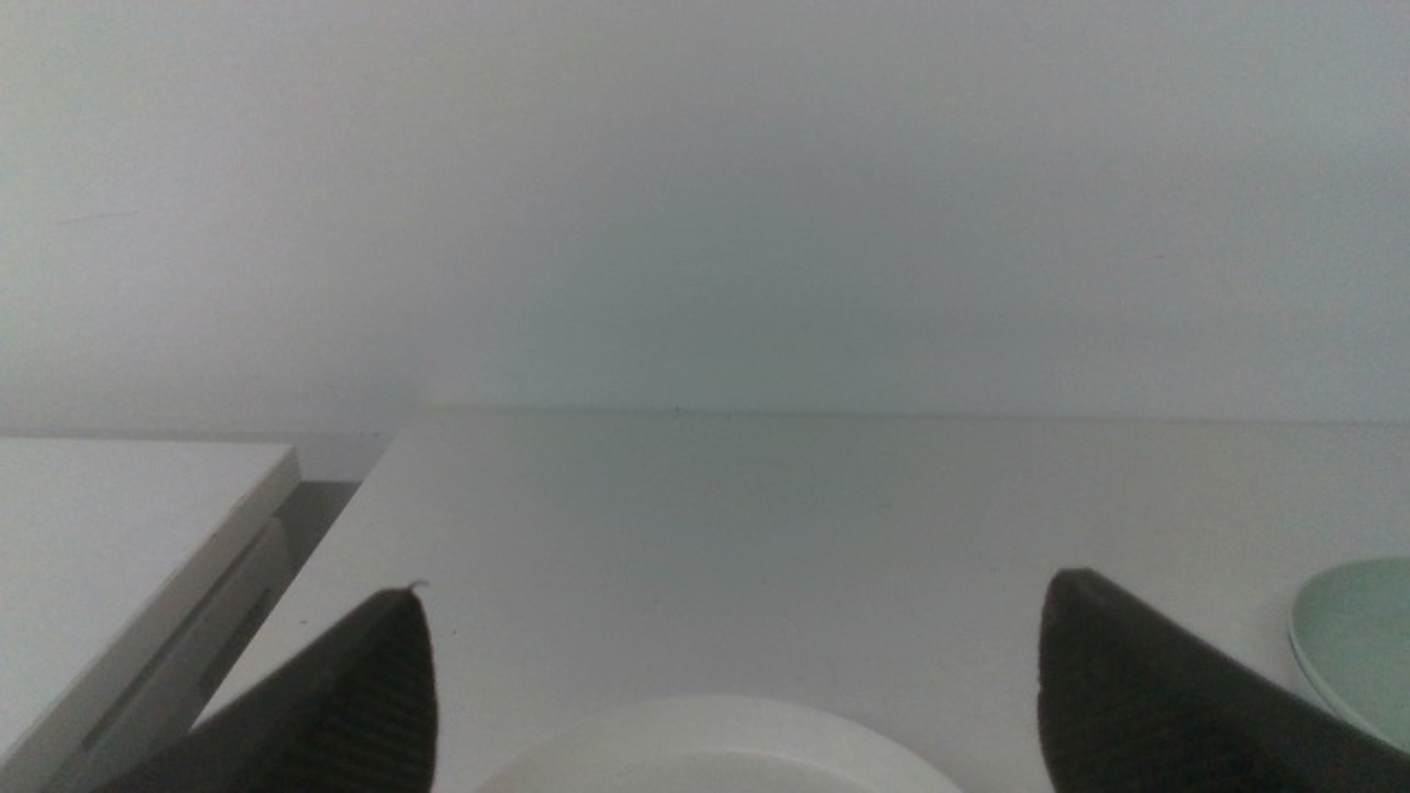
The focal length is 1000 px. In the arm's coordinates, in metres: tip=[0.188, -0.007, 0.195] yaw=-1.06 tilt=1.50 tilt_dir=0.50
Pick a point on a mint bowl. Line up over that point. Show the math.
Mint bowl: at (1356, 648)
Where the gripper would land: below the image
Gap right in the image ≈ 0.284 m
Gap up in the image ≈ 0.248 m
Image right, in the arm's axes = (cos(yaw), sin(yaw)) = (cos(-1.06), sin(-1.06)) = (0.489, -0.872)
Image up, in the arm's axes = (-sin(yaw), cos(yaw)) = (0.872, 0.489)
Move = gap right × image right + gap up × image up = 0.284 × (0.489, -0.872) + 0.248 × (0.872, 0.489) = (0.355, -0.126) m
Target = tip + move = (0.188, -0.007) + (0.355, -0.126) = (0.543, -0.133) m
Length of the move = √(0.355² + (-0.126)²) = 0.377 m
Already lined up (within 0.02 m)? 0.377 ≥ 0.02, so no
